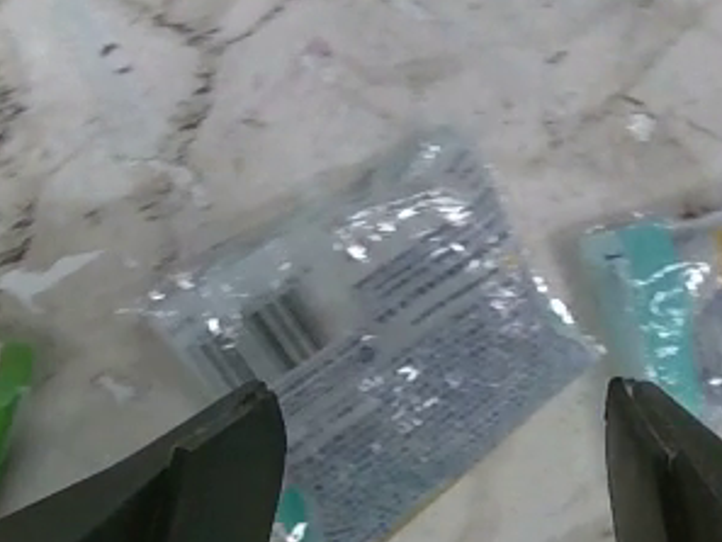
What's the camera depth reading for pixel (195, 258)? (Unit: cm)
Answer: Pixel (195, 258) lies at roughly 19.3 centimeters from the camera.
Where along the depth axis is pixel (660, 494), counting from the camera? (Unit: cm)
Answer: The camera sees pixel (660, 494) at a depth of 10.3 centimeters.
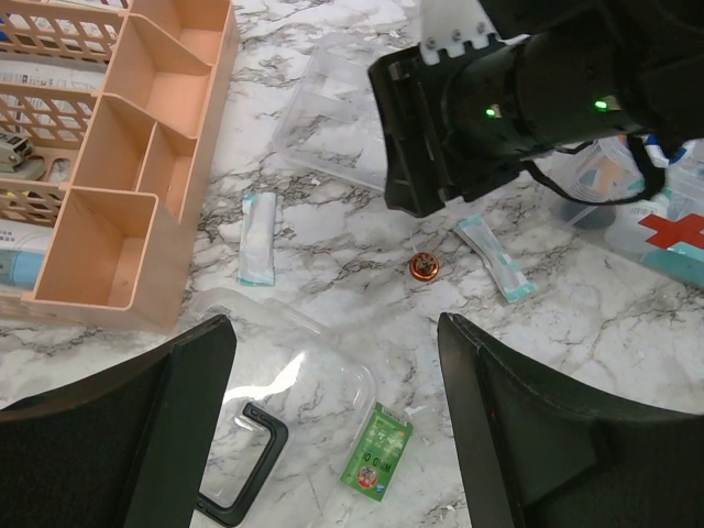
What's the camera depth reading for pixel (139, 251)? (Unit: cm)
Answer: Pixel (139, 251) lies at roughly 37.4 centimeters from the camera.
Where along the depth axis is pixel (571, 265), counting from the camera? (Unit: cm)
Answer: The camera sees pixel (571, 265) at a depth of 40.0 centimeters.
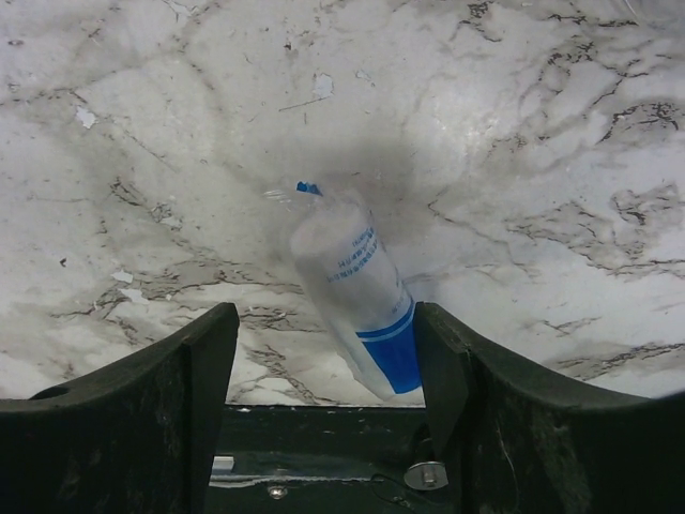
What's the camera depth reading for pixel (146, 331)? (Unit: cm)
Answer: Pixel (146, 331) lies at roughly 19.8 centimeters from the camera.
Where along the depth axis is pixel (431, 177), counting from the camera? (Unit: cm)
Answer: The camera sees pixel (431, 177) at a depth of 15.7 centimeters.
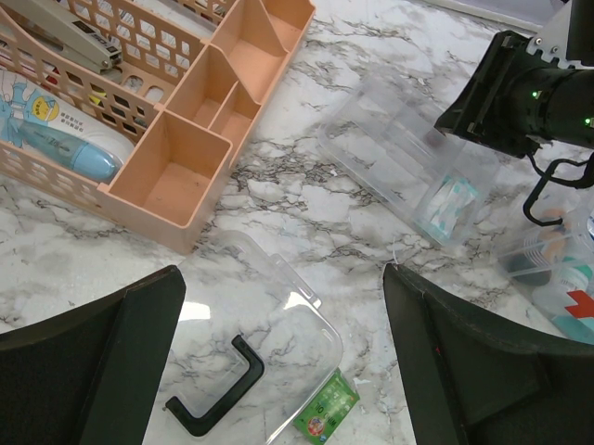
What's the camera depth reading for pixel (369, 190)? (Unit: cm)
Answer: Pixel (369, 190) lies at roughly 42.3 centimeters from the camera.
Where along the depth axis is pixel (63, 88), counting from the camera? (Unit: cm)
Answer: The camera sees pixel (63, 88) at a depth of 31.9 centimeters.
